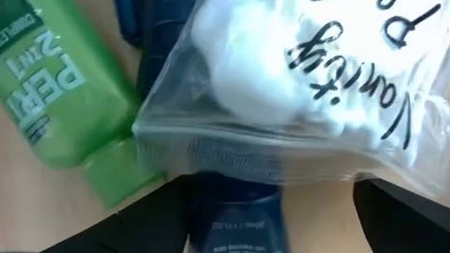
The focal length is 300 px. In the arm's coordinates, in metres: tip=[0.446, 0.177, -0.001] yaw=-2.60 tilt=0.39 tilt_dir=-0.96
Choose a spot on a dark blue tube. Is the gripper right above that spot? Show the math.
Dark blue tube: at (235, 247)
Where the gripper would land: (281, 190)
Offset right in the image ≈ -0.015 m
Offset up in the image ≈ -0.013 m
Image right, in the arm's axes = (cos(yaw), sin(yaw)) = (cos(-2.60), sin(-2.60)) = (-0.857, -0.516)
Image up, in the arm's axes = (-sin(yaw), cos(yaw)) = (0.516, -0.857)
Move = offset right * image right + offset up * image up = -0.015 * (-0.857, -0.516) + (-0.013) * (0.516, -0.857) = (0.006, 0.019) m
Goal = tip + move = (0.446, 0.177) + (0.006, 0.019) = (0.452, 0.196) m
Distance to move = sqrt(0.006^2 + 0.019^2) = 0.01992 m
Lined up (within 0.02 m)? 0.01992 < 0.02, so yes
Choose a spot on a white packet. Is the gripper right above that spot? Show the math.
White packet: at (327, 76)
Where the gripper would land: (281, 190)
Offset right in the image ≈ 0.008 m
Offset up in the image ≈ 0.033 m
Image right, in the arm's axes = (cos(yaw), sin(yaw)) = (cos(-2.60), sin(-2.60)) = (-0.857, -0.516)
Image up, in the arm's axes = (-sin(yaw), cos(yaw)) = (0.516, -0.857)
Move = offset right * image right + offset up * image up = 0.008 * (-0.857, -0.516) + 0.033 * (0.516, -0.857) = (0.010, -0.032) m
Goal = tip + move = (0.446, 0.177) + (0.010, -0.032) = (0.456, 0.145) m
Distance to move = sqrt(0.010^2 + (-0.032)^2) = 0.034 m
Lined up (within 0.02 m)? 0.034 >= 0.02, so no
